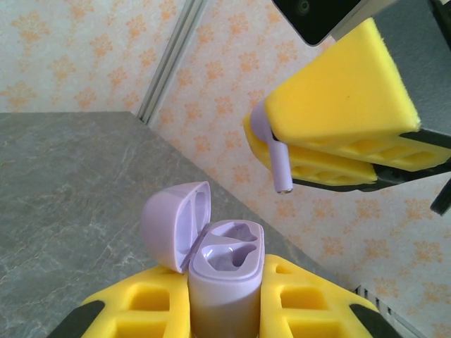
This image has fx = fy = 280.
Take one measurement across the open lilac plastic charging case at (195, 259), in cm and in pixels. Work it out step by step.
Real size ≈ 2.9 cm
Edge pixels: (156, 259), (263, 259)
Size in pixels = 263 − 156 = 107 px
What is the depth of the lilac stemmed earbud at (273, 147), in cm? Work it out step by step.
Real size ≈ 3.0 cm
Edge pixels: (257, 105), (290, 191)
Size in pixels = √((290 − 257)² + (191 − 105)²) = 92 px
Distance = focal length × real size / size in pixels = 280 × 3.0 / 92 = 9.1 cm
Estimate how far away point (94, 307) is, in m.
0.060
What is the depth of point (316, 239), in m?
0.681
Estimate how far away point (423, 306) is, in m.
0.603
